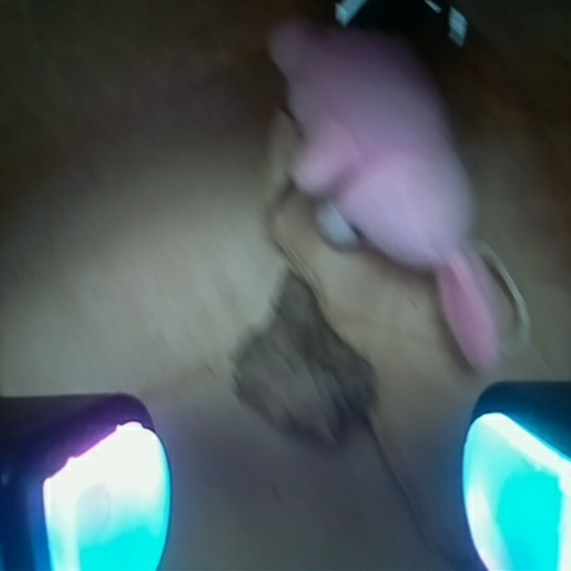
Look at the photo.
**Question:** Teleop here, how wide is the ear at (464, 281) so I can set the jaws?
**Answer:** 0.5 inches.

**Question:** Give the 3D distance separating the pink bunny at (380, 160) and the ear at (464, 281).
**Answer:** 1.5 inches.

